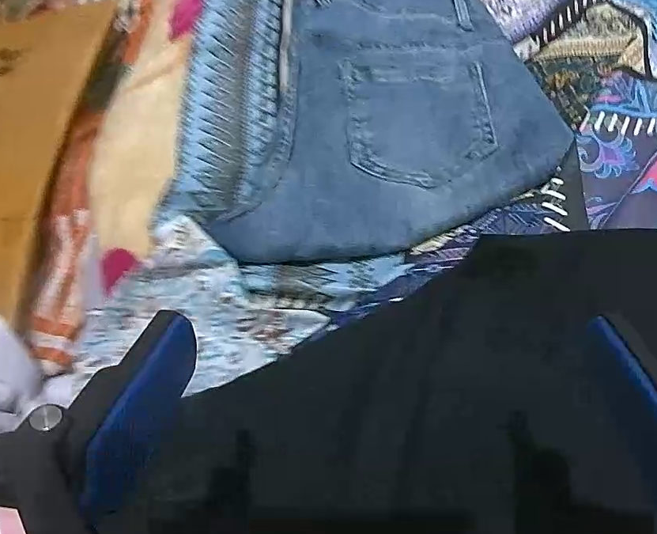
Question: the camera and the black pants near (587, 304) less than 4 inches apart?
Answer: No.

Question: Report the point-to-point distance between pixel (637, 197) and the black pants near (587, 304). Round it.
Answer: 4 inches.

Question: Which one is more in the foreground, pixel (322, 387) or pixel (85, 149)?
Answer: Pixel (322, 387).

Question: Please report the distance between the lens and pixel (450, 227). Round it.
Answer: 12 inches.

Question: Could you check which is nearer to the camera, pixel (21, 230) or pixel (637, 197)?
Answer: Pixel (637, 197).

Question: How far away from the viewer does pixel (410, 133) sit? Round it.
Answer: 14 inches.

